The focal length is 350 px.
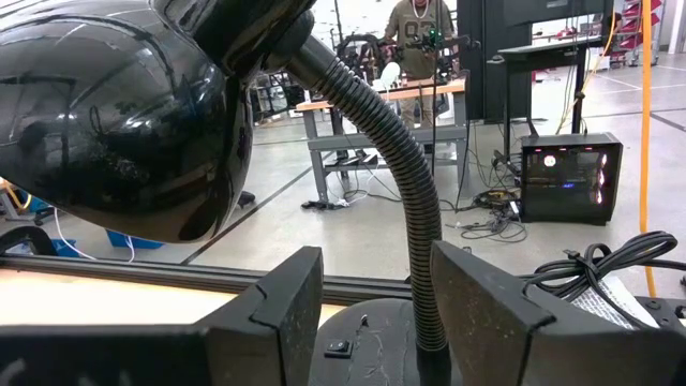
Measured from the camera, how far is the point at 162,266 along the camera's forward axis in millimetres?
478

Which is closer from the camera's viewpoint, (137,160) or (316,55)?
(137,160)

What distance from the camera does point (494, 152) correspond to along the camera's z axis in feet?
9.500

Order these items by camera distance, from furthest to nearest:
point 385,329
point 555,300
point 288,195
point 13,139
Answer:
point 288,195 → point 385,329 → point 13,139 → point 555,300

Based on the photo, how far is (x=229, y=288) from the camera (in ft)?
1.386

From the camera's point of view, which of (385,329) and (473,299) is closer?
(473,299)

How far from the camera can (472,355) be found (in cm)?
8.1

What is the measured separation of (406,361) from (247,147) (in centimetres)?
19.2

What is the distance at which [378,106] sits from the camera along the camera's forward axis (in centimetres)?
17.7

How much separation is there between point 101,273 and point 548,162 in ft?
6.894

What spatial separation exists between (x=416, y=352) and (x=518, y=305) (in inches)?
8.64

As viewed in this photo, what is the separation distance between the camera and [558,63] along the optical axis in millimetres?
2217

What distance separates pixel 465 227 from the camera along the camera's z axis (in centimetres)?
203.5

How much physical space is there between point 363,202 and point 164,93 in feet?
8.608

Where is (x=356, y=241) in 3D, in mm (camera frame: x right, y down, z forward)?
(78, 297, 2192)

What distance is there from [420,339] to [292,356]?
0.202m

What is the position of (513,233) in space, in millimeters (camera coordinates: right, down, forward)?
(927, 210, 1883)

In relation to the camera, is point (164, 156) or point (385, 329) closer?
point (164, 156)

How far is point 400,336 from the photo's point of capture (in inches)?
10.91

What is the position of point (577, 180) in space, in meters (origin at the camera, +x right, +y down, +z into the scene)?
(1.306, -0.078, 1.926)

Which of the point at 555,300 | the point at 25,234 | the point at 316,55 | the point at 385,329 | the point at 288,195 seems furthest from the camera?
the point at 288,195

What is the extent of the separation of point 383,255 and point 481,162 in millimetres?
1425

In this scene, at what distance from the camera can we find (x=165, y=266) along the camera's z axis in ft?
1.564
